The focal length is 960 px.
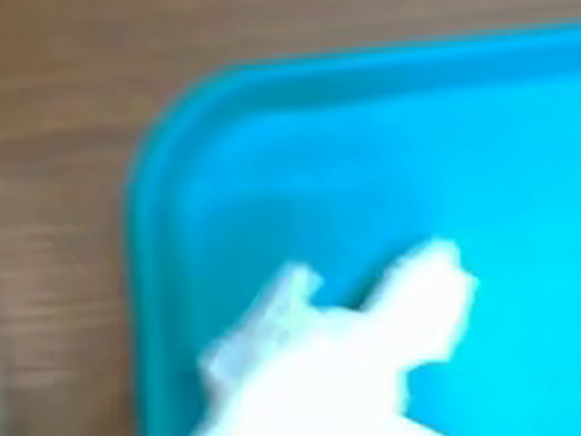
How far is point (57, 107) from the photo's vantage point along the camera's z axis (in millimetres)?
336

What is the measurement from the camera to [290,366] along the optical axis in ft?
0.929

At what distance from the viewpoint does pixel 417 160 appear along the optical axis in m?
0.326

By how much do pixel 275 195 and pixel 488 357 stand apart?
8.6cm

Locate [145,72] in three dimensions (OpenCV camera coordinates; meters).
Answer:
(-0.052, -0.052, 0.338)

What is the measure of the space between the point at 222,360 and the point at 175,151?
7.2 cm

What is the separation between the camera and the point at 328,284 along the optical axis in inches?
12.57

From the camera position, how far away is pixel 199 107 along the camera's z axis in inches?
12.61

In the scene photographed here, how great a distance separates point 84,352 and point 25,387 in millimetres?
23

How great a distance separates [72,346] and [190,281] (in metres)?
0.045

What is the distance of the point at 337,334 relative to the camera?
0.292 m

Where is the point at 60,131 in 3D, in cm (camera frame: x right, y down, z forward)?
(-8.2, -3.1, 33.4)

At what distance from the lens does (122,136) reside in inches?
13.12

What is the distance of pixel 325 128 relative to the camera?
328 millimetres

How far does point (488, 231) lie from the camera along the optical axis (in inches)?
12.64

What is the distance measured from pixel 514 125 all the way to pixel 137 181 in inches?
5.06

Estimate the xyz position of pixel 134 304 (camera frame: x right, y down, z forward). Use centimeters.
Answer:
(-5.1, 2.8, 31.2)
